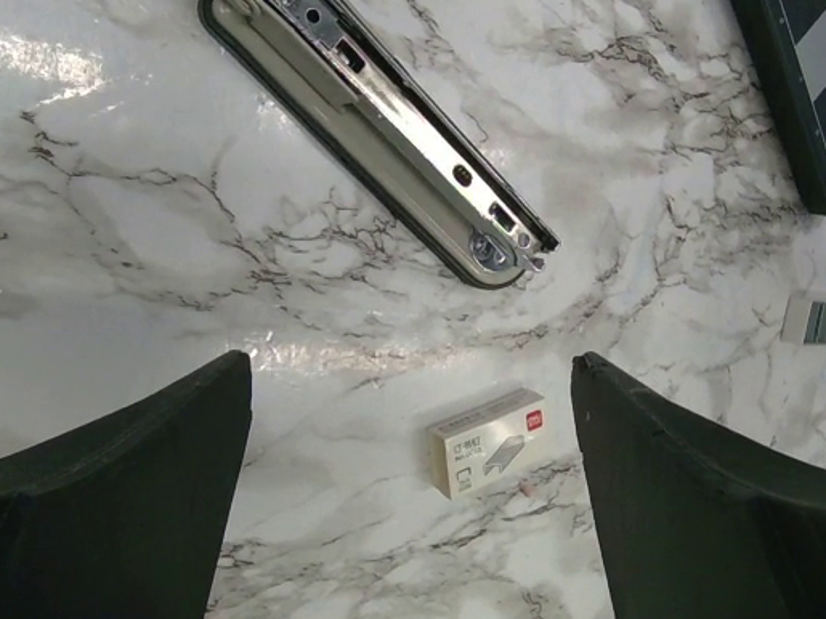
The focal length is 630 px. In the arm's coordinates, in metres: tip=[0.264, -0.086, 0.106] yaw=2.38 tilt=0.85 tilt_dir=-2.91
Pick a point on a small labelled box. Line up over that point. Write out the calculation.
Small labelled box: at (501, 438)
Spot straight below the gripper: (285, 297)
Error right in the picture ≈ 0.088 m
Error up in the picture ≈ -0.071 m
Picture right, in the arm's axes = (cos(yaw), sin(yaw)) = (cos(2.38), sin(2.38)) = (-0.724, 0.690)
Picture up, in the arm's axes = (-sin(yaw), cos(yaw)) = (-0.690, -0.724)
Move = error right × picture right + error up × picture up = 0.088 × (-0.724, 0.690) + (-0.071) × (-0.690, -0.724) = (-0.015, 0.112) m
New position = tip + move = (0.264, -0.086) + (-0.015, 0.112) = (0.249, 0.026) m
Distance to move = √((-0.015)² + 0.112²) = 0.113 m
Lined up already (within 0.02 m)? 0.113 ≥ 0.02, so no
